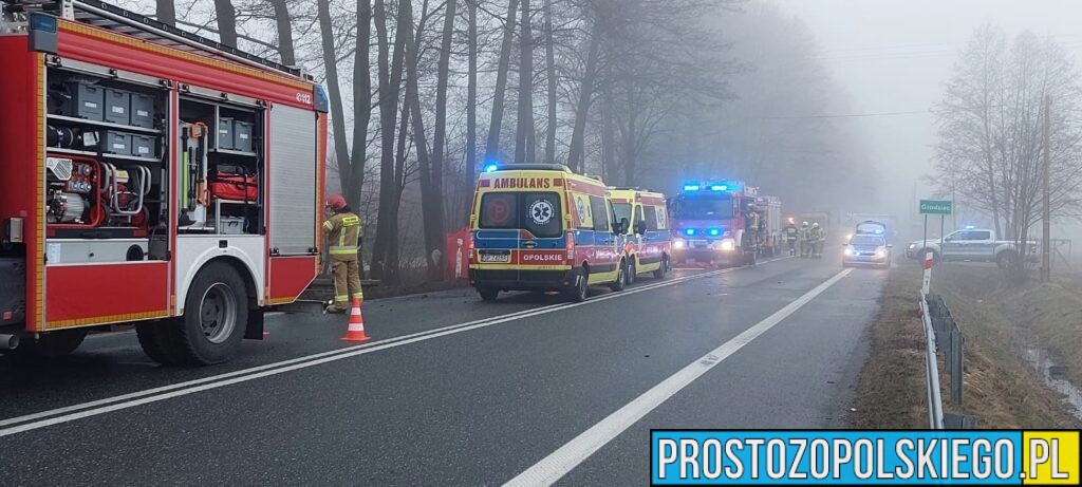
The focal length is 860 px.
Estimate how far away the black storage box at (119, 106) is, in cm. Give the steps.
Edge pixels: (117, 89), (117, 124)
Physical size ≈ 27.7 cm
Apparent size = 124 - 89 = 35 px
Depth = focal length · physical size / apparent size = 860 · 27.7 / 35 = 680.6 cm
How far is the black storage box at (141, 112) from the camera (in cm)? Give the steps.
Edge pixels: (142, 93), (142, 127)
Physical size ≈ 28.3 cm
Apparent size = 127 - 93 = 34 px
Depth = focal length · physical size / apparent size = 860 · 28.3 / 34 = 715.8 cm
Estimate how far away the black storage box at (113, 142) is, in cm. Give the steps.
Edge pixels: (99, 143), (132, 142)
Physical size ≈ 26.2 cm
Apparent size = √((132 - 99)² + (143 - 142)²) = 33 px
Depth = focal length · physical size / apparent size = 860 · 26.2 / 33 = 682.8 cm
